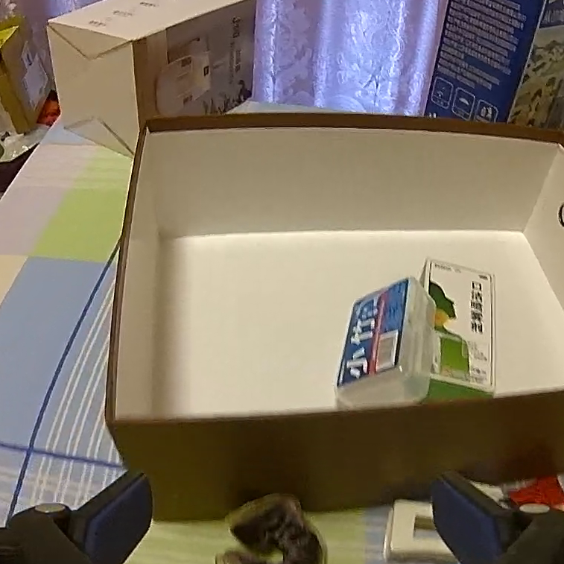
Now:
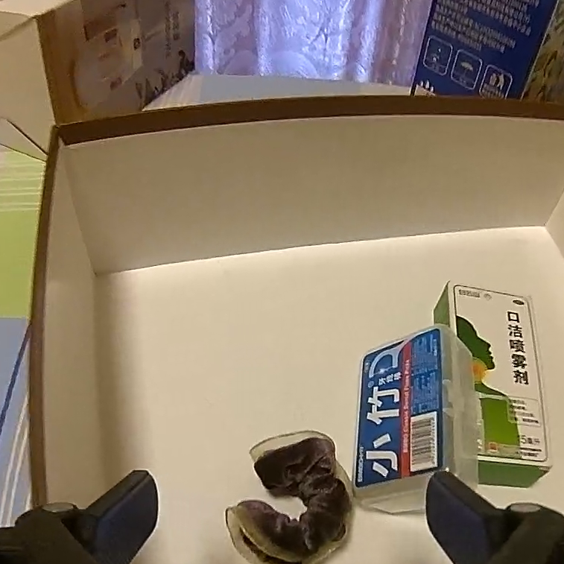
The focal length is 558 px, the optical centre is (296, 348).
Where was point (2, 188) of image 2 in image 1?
[91, 172]
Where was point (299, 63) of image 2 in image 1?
[351, 106]
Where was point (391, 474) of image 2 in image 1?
[362, 375]
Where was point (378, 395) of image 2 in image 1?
[360, 326]
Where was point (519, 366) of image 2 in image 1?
[476, 319]
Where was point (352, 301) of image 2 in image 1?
[355, 271]
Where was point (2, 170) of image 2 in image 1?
[91, 159]
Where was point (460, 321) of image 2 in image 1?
[432, 285]
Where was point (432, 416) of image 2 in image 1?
[394, 333]
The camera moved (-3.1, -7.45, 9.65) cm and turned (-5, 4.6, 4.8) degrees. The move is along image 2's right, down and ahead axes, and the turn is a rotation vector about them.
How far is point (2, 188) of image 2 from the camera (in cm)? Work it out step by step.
In image 1: (91, 172)
Lens distortion: too large to triangulate
Estimated depth ~ 38.2 cm
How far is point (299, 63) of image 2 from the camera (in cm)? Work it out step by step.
In image 1: (351, 106)
Lens distortion: too large to triangulate
Estimated depth ~ 132.2 cm
